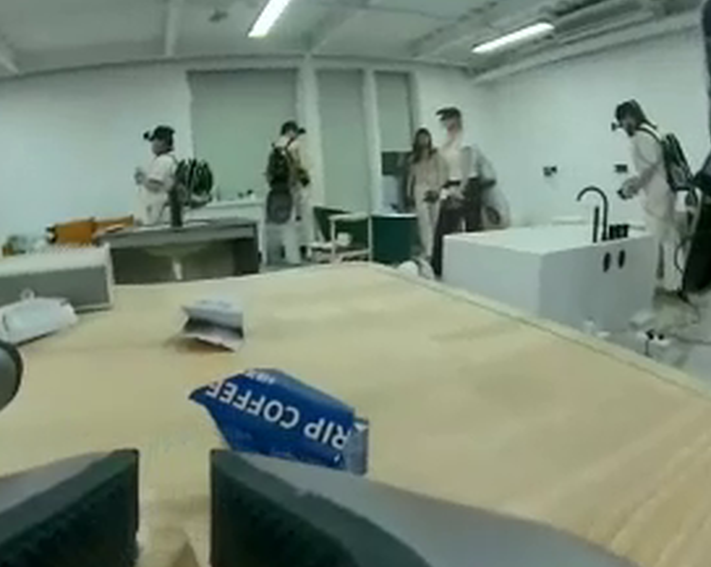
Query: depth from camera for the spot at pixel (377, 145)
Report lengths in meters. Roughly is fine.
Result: 5.23 meters.
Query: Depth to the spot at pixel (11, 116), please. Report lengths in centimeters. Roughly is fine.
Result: 301 centimeters.
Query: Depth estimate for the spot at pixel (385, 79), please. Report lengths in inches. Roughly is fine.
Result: 202 inches.
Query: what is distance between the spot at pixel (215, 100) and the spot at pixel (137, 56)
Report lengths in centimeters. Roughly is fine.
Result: 106 centimeters.
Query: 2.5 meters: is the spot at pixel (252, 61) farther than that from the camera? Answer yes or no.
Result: Yes.
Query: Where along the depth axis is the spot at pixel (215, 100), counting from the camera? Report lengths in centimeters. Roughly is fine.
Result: 416 centimeters.
